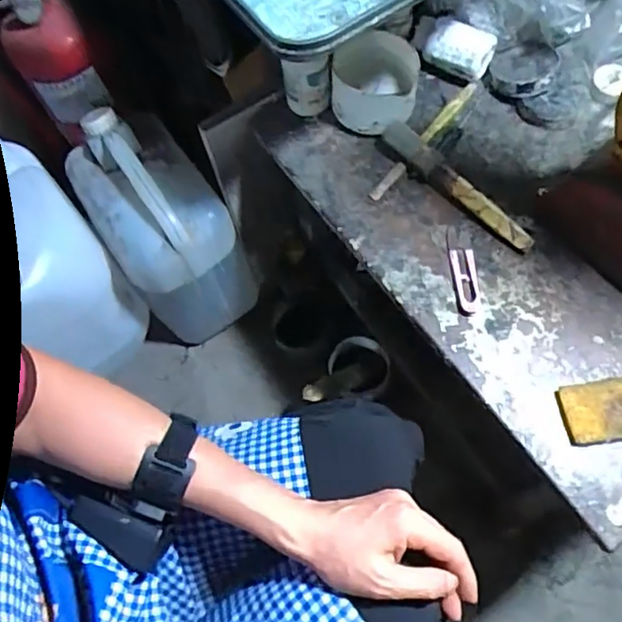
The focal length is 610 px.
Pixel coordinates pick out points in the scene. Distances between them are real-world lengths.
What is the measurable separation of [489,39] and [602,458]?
0.433 meters

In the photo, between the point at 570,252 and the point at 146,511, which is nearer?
the point at 146,511

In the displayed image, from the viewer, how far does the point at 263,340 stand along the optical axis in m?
0.924

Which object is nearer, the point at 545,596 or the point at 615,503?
the point at 615,503

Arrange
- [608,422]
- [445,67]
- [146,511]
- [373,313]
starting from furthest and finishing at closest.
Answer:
[373,313] → [445,67] → [608,422] → [146,511]

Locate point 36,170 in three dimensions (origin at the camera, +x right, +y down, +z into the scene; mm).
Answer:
(-349, -179, 773)

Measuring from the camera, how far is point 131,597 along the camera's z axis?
1.412 ft

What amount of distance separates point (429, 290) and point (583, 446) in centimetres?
19.1

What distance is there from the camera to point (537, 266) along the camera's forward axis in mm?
593

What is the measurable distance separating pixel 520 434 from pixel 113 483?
0.336 meters

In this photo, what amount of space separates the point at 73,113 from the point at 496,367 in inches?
24.98

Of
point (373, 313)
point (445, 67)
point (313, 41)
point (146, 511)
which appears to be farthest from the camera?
point (373, 313)

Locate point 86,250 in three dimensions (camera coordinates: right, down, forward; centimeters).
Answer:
(-29.2, -7.9, 79.1)

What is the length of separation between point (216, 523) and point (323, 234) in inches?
18.20

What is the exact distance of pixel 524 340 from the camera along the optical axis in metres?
0.559

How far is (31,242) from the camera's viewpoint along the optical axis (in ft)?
2.547

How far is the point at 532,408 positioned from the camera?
0.528m

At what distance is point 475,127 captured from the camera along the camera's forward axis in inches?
26.29

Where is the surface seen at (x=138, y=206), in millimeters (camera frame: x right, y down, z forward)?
(-207, -126, 729)

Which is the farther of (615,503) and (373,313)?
(373,313)

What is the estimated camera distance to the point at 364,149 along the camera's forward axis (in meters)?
0.651

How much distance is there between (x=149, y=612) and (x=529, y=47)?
65.3 centimetres

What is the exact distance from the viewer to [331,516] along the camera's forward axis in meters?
0.407
